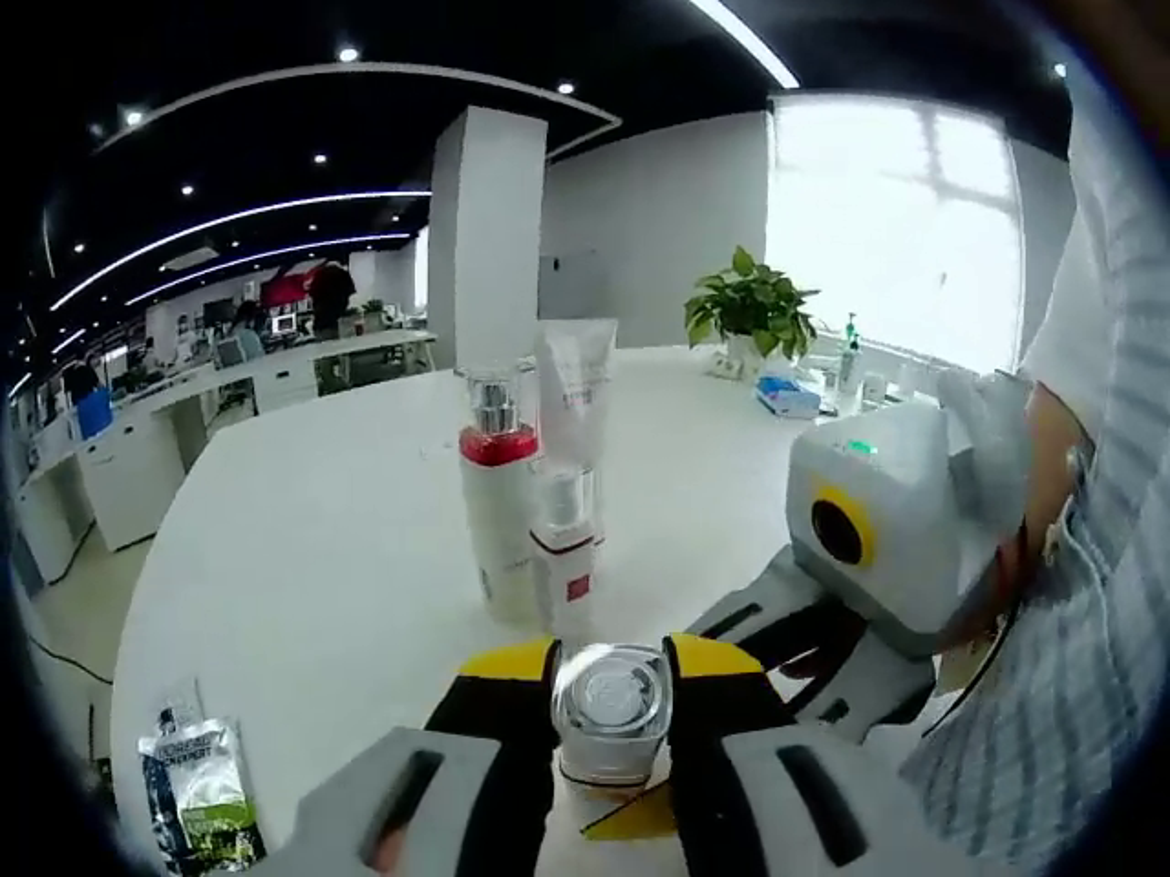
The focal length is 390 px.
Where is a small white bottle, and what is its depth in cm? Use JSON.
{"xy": [562, 525], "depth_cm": 19.1}
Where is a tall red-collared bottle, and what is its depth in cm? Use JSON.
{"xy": [498, 443], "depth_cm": 19.5}
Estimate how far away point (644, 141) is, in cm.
218.2
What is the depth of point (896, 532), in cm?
7.7
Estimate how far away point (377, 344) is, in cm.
188.3
